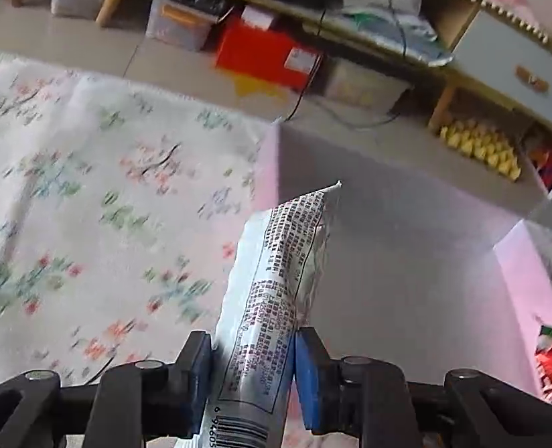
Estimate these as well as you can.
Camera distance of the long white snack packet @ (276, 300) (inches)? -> 5.7 in
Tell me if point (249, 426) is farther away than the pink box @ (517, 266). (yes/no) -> no
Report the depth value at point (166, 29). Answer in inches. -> 41.3 in
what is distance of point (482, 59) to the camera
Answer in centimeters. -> 106.8 cm
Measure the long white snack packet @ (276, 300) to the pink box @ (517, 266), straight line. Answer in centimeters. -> 33.9 cm
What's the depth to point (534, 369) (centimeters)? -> 34.9 cm
